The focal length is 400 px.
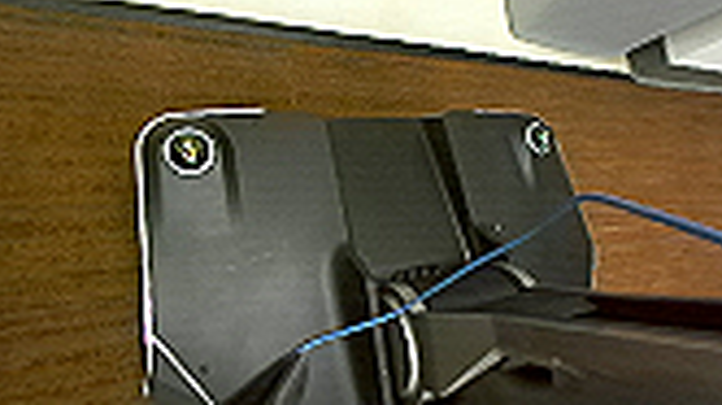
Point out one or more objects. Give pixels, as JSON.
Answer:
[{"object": "blue cable", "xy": [476, 263]}]

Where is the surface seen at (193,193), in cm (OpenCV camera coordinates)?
(-18.8, -1.0, 44.4)

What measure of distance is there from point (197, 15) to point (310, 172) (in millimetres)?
532

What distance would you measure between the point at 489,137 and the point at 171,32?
60.3cm

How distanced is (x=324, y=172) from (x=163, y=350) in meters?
0.264

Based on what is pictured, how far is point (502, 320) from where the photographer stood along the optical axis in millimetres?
320

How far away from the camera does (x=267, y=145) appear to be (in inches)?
19.30

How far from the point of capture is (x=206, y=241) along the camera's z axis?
17.20 inches

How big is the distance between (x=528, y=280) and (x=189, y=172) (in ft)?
1.327

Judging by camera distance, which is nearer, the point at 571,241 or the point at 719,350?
the point at 719,350

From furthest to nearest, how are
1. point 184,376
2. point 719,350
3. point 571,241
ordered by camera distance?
point 571,241
point 184,376
point 719,350

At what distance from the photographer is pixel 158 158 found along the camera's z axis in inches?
17.19

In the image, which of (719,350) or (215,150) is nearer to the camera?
(719,350)

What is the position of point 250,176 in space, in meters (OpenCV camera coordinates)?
(-0.133, -0.031, 0.472)

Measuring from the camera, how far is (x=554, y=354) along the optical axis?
0.244 metres

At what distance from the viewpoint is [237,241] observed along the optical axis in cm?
44.7

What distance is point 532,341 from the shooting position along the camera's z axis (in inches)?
10.70

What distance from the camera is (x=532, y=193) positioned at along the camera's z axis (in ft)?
2.057
